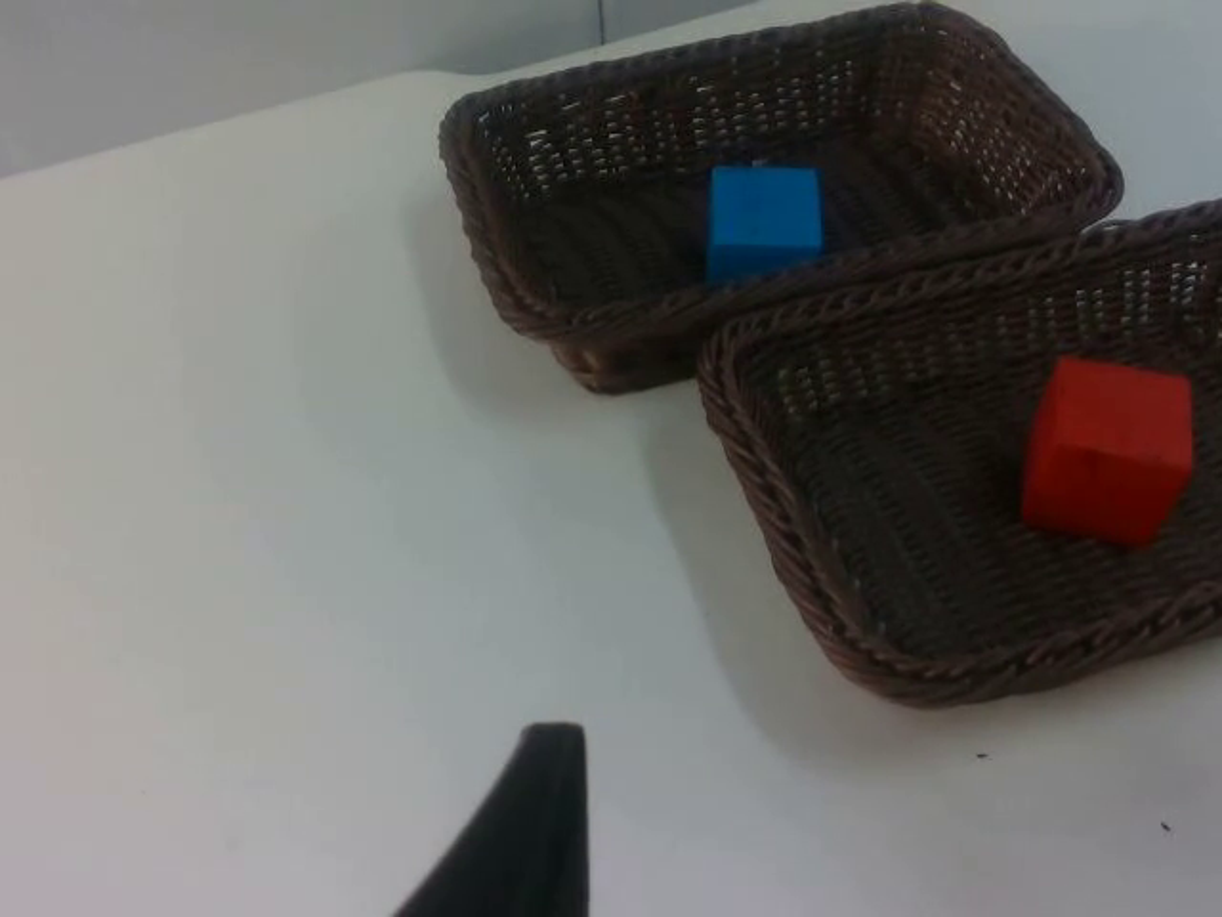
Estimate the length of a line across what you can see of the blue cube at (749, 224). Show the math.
Actual size ≈ 5.0 cm
Opposite edges: (709, 224), (821, 224)
Size in the image = 821 − 709 = 112 px
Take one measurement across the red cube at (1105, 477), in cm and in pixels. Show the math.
Actual size ≈ 6.8 cm
Opposite edges: (1095, 538), (1125, 367)
Size in the image = √((1125 − 1095)² + (538 − 367)²) = 174 px
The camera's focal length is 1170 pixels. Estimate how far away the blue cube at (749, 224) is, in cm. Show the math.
Depth = focal length × actual size ÷ size in the image = 1170 × 5.0 ÷ 112 = 52.2 cm
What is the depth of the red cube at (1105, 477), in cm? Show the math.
Depth = focal length × actual size ÷ size in the image = 1170 × 6.8 ÷ 174 = 45.7 cm
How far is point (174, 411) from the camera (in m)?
0.559
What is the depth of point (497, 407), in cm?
55.2
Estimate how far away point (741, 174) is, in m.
0.547
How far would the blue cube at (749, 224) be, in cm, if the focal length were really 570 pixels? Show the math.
Depth = focal length × actual size ÷ size in the image = 570 × 5.0 ÷ 112 = 25.4 cm
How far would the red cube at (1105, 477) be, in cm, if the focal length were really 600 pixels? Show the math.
Depth = focal length × actual size ÷ size in the image = 600 × 6.8 ÷ 174 = 23.4 cm
